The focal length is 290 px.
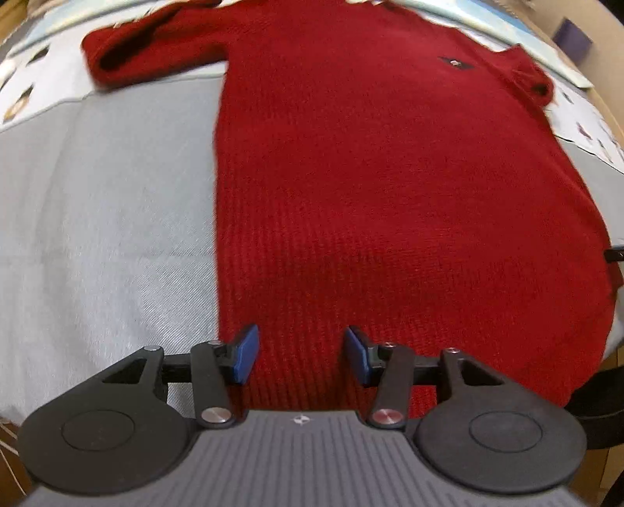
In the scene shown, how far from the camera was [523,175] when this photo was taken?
248 millimetres

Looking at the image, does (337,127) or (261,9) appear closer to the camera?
(337,127)

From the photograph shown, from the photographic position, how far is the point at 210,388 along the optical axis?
0.071 m

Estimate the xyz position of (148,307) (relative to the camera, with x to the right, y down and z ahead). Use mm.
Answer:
(-100, 31, 168)

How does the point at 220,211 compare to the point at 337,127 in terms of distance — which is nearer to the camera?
the point at 220,211

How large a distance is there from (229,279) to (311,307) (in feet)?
0.168

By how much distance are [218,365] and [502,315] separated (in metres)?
0.191

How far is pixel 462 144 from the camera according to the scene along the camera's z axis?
0.792 feet

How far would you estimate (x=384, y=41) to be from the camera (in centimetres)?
29.3

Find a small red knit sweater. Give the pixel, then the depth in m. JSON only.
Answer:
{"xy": [371, 187], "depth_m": 0.205}

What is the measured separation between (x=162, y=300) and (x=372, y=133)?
0.206m

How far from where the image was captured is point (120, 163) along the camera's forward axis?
0.202m

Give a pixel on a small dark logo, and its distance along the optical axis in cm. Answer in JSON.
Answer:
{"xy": [454, 63], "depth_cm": 31.1}

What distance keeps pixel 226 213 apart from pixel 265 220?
28mm

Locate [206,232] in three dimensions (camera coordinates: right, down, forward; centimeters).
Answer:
(-6.7, -1.9, 19.1)

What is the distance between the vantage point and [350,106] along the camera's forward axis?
23.4 cm

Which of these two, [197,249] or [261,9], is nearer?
[197,249]

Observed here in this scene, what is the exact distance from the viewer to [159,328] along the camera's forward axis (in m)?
0.165

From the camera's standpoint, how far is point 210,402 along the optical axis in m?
0.065

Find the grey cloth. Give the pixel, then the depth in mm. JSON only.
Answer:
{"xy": [97, 203], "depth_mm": 188}
